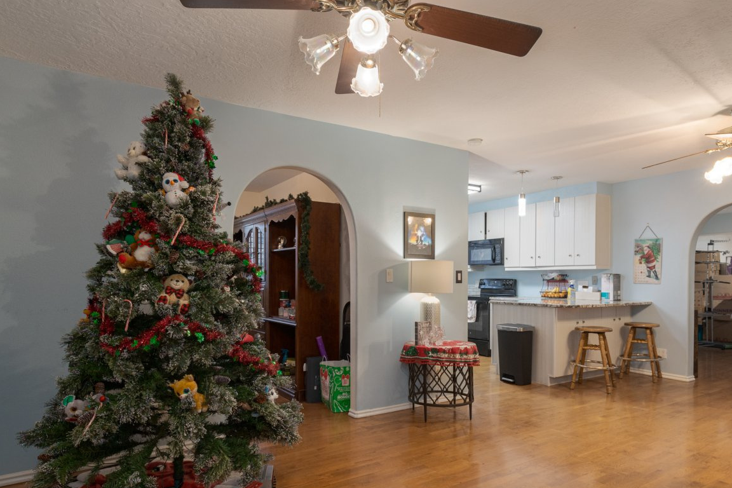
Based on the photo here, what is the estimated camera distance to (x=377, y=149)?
439cm

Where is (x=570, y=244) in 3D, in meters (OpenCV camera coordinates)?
(2.88, 0.03, 6.66)

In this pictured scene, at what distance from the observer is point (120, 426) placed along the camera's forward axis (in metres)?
2.35

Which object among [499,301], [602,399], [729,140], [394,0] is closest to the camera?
[394,0]

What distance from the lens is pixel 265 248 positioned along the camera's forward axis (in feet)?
18.1

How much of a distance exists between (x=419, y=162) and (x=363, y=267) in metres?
1.18

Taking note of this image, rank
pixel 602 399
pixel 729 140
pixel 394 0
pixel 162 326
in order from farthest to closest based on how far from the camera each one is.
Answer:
pixel 602 399, pixel 729 140, pixel 162 326, pixel 394 0

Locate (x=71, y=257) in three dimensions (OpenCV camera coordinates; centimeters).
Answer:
(-181, 9, 310)

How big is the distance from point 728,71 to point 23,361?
15.2 ft

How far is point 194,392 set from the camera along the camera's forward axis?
89.8 inches

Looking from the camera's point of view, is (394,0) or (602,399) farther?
(602,399)

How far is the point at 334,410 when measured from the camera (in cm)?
432

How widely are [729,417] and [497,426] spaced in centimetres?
212

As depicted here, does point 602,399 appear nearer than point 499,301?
Yes

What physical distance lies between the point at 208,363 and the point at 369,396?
85.1 inches

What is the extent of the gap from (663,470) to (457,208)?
2835 millimetres

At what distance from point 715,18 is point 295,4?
2127 millimetres

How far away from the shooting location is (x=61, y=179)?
310 centimetres

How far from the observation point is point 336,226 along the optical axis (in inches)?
200

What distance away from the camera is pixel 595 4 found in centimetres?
235

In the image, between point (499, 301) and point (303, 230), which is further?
point (499, 301)

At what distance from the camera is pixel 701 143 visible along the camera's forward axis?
458cm

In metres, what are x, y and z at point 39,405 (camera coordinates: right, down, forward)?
(-1.95, 0.97, 2.93)
